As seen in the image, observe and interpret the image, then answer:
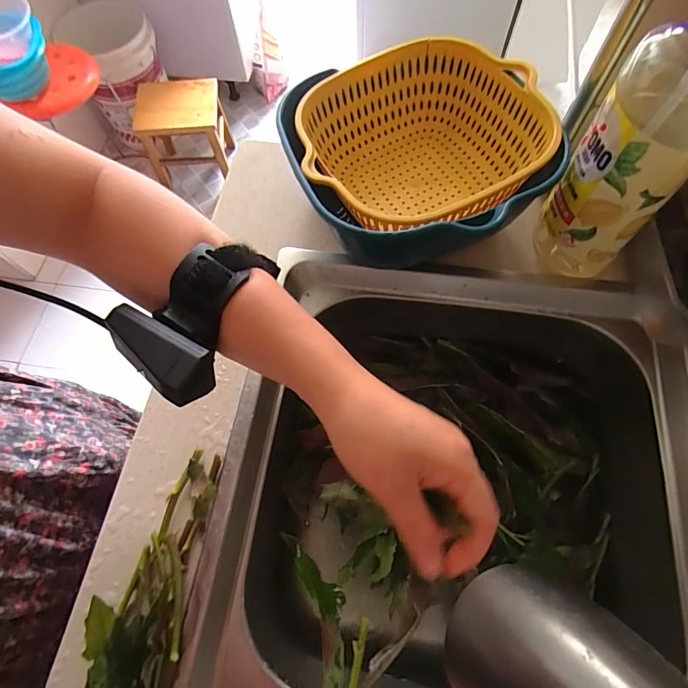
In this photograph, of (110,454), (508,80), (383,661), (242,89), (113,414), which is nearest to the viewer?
(383,661)

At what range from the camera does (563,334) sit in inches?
19.53

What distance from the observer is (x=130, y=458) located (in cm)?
37.1

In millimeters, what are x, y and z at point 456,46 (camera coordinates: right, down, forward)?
(122, -323, 451)

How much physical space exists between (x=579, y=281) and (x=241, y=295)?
0.362 metres

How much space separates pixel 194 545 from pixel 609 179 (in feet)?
1.512

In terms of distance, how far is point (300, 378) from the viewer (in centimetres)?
23.0

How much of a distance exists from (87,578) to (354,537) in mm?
249

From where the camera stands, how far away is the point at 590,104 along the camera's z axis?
409 millimetres

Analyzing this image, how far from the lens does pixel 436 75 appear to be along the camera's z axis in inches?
18.88

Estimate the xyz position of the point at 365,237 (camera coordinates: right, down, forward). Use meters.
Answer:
(0.019, -0.093, 0.358)

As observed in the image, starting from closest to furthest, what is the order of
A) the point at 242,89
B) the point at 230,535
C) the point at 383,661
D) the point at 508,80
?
the point at 383,661 → the point at 230,535 → the point at 508,80 → the point at 242,89

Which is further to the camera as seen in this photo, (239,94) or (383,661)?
(239,94)

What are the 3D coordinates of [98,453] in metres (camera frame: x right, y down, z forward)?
(-0.284, 0.127, 0.457)

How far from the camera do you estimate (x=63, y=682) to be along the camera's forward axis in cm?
30.0

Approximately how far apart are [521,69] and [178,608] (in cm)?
59.3

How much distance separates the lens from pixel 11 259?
1312 millimetres

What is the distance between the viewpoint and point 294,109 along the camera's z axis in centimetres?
42.6

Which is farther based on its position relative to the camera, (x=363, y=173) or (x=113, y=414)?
(x=113, y=414)

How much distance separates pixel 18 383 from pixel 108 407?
0.165m

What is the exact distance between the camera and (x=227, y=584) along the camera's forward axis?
0.330 metres

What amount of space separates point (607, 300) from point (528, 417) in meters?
0.152
